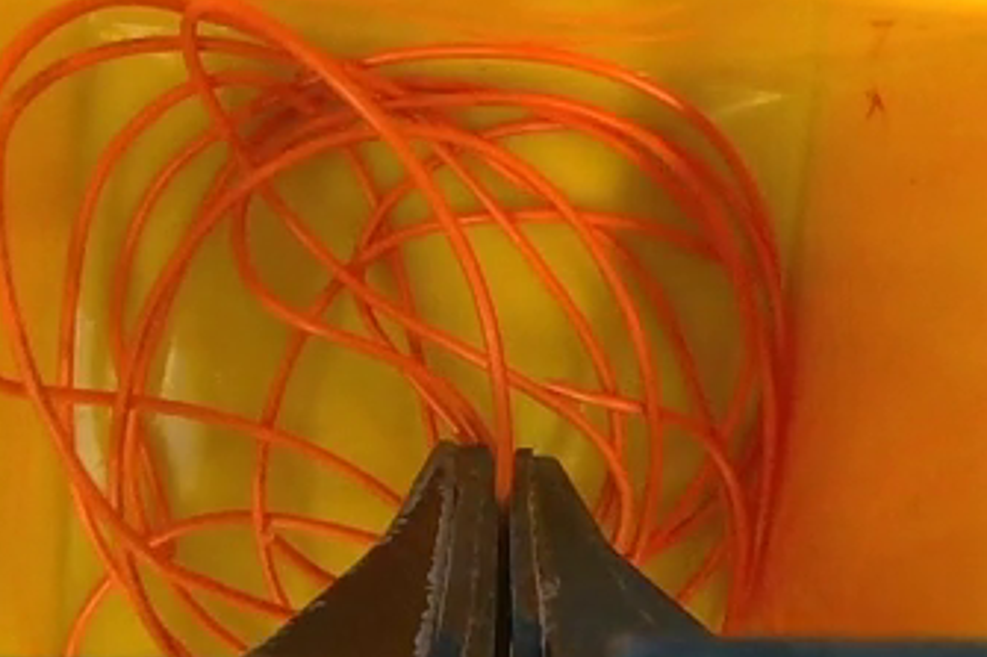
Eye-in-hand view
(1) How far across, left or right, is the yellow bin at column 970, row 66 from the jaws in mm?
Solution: 44 mm right, approximately.
